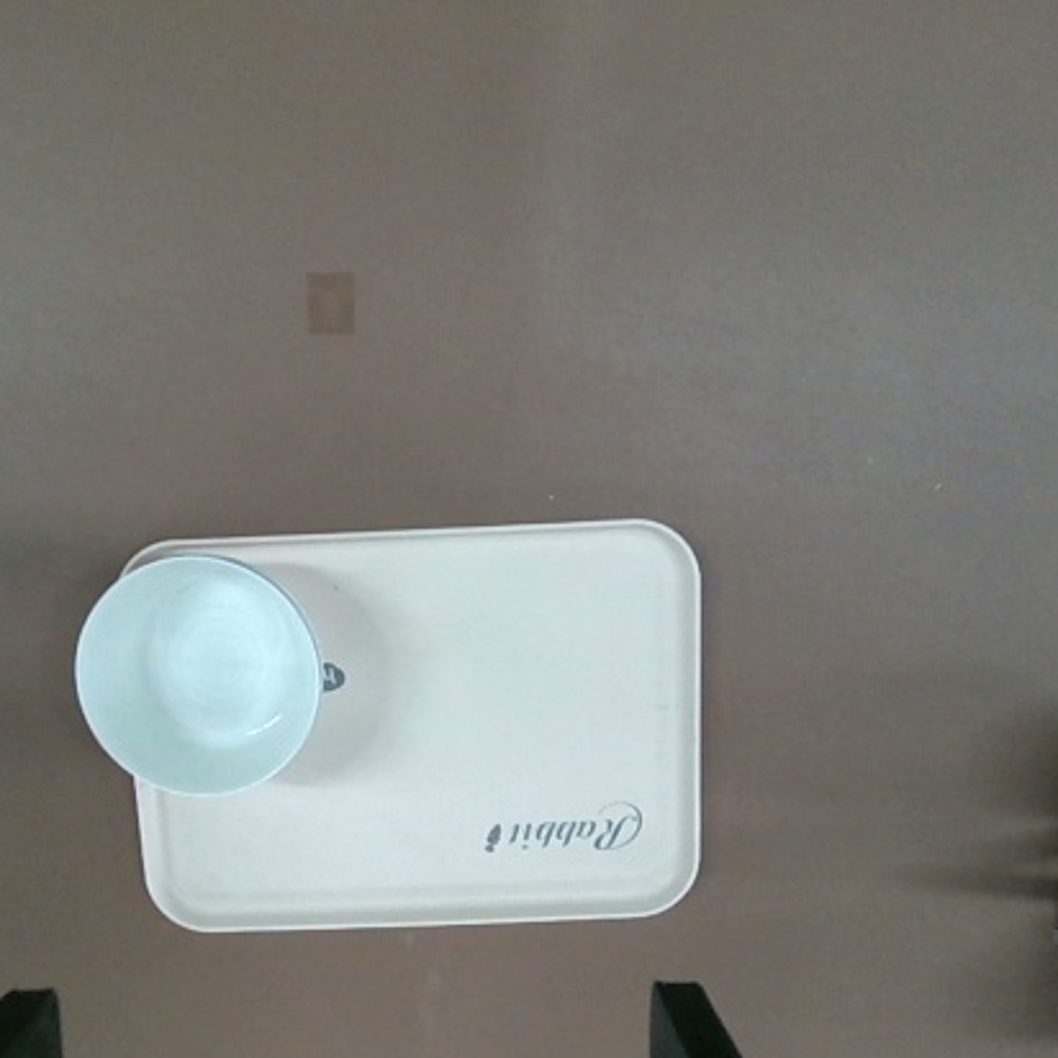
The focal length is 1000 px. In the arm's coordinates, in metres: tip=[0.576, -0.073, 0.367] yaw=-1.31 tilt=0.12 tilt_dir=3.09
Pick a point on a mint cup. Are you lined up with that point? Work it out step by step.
Mint cup: pixel (196, 661)
Going straight down, the gripper lands at: (430, 603)
Error right in the picture: about -0.123 m
Error up in the picture: about -0.025 m
Picture right, in the arm's axes = (cos(yaw), sin(yaw)) = (cos(-1.31), sin(-1.31)) = (0.258, -0.966)
Picture up, in the arm's axes = (-sin(yaw), cos(yaw)) = (0.966, 0.258)
Move = error right * picture right + error up * picture up = -0.123 * (0.258, -0.966) + (-0.025) * (0.966, 0.258) = (-0.056, 0.112) m
Goal = tip + move = (0.576, -0.073) + (-0.056, 0.112) = (0.520, 0.039) m
Distance to move = sqrt((-0.056)^2 + 0.112^2) = 0.125 m
Lined up (within 0.02 m)? 0.125 >= 0.02, so no
